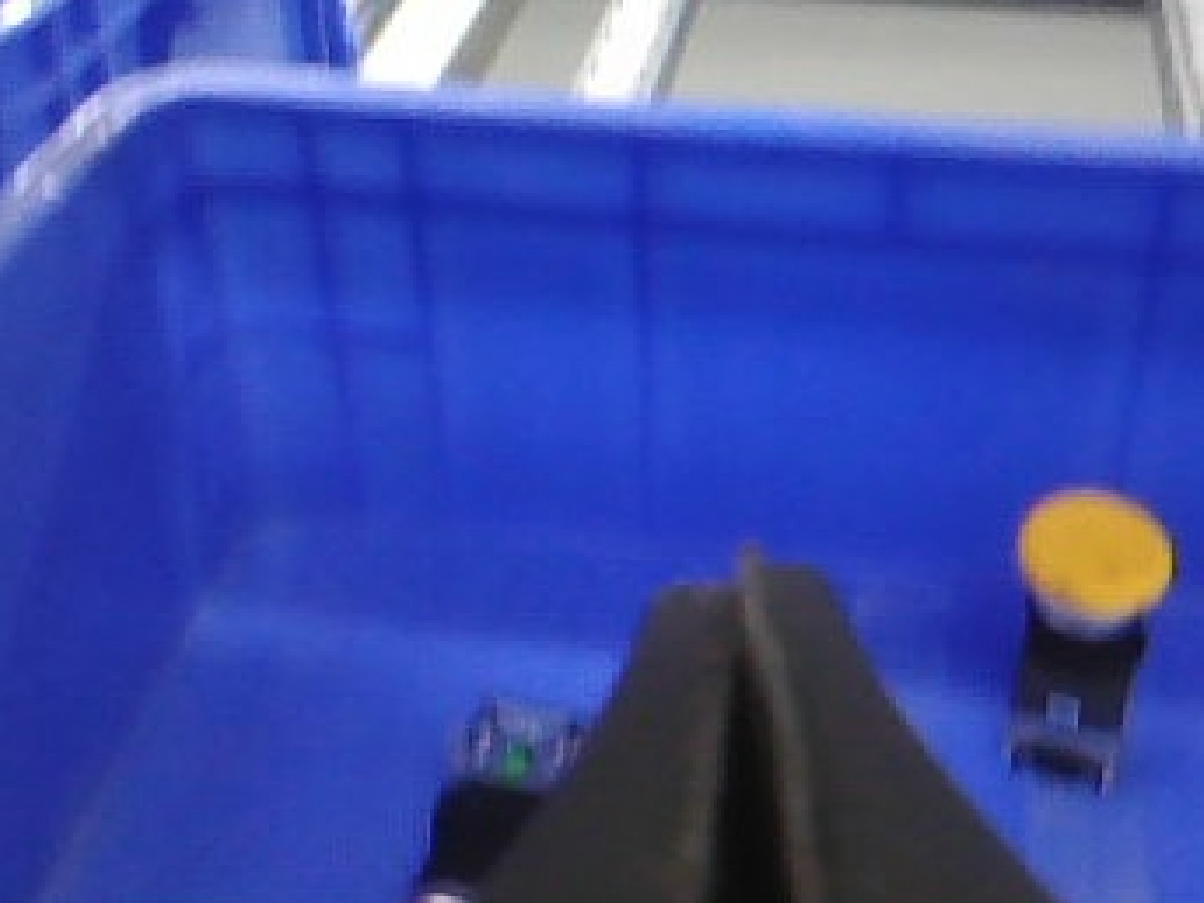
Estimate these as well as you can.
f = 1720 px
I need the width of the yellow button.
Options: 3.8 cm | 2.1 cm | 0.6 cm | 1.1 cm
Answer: 3.8 cm
